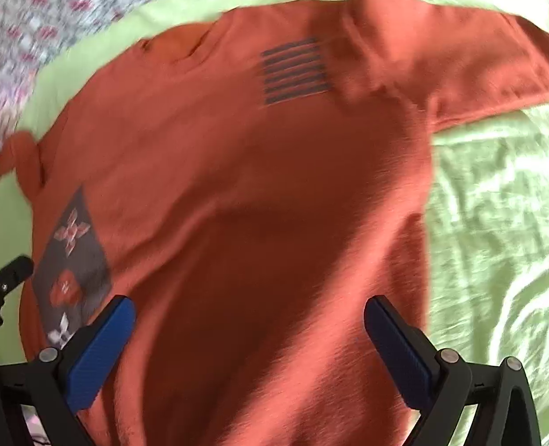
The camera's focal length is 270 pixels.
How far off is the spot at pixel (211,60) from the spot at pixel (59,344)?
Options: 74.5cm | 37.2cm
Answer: 37.2cm
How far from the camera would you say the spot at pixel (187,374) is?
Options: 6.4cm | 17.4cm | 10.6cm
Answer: 17.4cm
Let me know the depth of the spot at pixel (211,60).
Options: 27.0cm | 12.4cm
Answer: 27.0cm
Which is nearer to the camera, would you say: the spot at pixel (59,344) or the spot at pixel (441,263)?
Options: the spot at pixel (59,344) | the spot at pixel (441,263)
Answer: the spot at pixel (441,263)
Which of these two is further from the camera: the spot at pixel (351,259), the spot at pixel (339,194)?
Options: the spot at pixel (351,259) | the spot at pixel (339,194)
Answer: the spot at pixel (339,194)
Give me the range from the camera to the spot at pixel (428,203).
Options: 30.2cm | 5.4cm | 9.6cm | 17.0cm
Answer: 17.0cm
